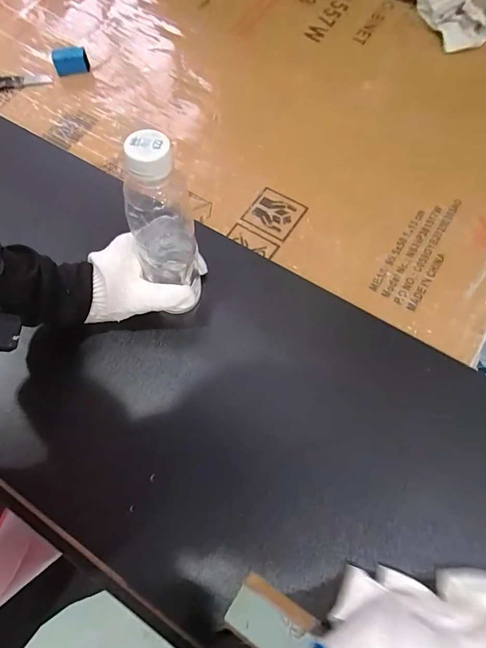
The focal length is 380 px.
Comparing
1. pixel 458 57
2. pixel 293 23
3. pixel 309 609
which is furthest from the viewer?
pixel 293 23

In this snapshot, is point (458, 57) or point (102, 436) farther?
point (458, 57)

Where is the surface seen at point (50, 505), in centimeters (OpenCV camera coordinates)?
(-17.7, 16.7, 33.6)

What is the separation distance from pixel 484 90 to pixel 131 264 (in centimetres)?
48.7

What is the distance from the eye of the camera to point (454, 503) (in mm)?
358

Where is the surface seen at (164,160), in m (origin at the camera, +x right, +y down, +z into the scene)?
(-0.053, -0.109, 0.259)

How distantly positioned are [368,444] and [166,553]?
22.3 cm

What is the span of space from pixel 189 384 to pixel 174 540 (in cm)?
15.0

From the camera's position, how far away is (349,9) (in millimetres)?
597

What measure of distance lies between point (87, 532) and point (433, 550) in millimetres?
315

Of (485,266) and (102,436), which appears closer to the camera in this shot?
(102,436)

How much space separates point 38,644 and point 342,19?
1419 millimetres

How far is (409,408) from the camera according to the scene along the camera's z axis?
38.8 centimetres

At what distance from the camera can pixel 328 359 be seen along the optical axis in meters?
0.41

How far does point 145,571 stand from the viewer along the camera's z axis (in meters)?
0.32

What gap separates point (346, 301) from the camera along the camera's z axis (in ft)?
1.38

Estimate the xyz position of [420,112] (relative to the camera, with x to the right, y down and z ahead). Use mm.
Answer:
(250, -296, 563)

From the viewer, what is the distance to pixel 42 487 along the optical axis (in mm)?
342

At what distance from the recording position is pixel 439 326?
414mm

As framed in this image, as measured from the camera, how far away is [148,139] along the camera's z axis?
261mm

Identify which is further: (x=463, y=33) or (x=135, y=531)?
(x=463, y=33)

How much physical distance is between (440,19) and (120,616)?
137.2cm

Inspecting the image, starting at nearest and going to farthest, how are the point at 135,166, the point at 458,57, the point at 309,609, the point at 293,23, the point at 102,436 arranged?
the point at 135,166
the point at 309,609
the point at 102,436
the point at 458,57
the point at 293,23
